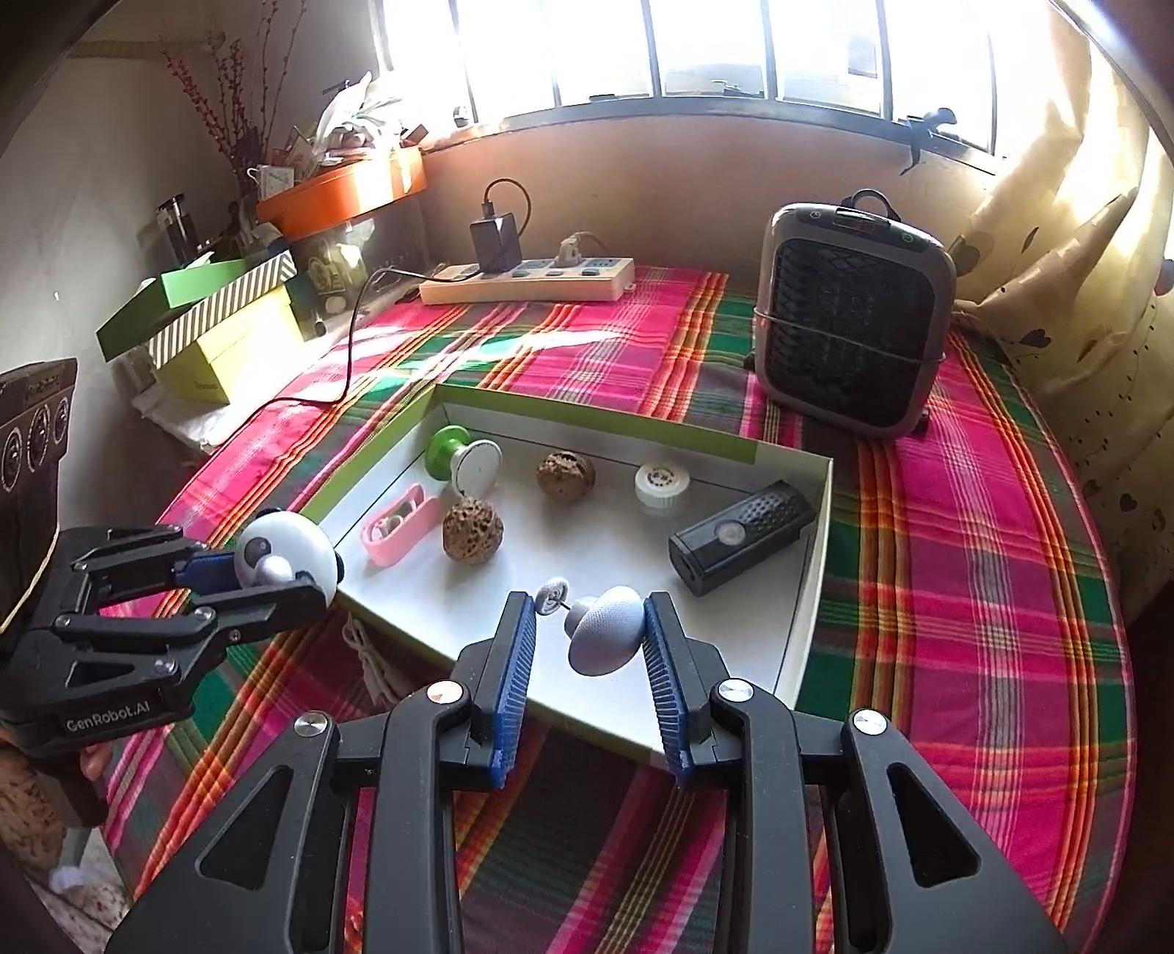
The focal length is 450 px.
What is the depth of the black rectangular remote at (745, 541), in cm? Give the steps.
Actual span: about 2.7 cm
Endpoints: (726, 508), (757, 563)
Span in pixels = sqrt((757 - 726)^2 + (563 - 508)^2) = 63 px
Distance from the camera = focal length * actual span / span in pixels = 450 * 2.7 / 63 = 19.3 cm
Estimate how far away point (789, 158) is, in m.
0.366
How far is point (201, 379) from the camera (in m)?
0.414
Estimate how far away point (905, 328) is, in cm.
18.2
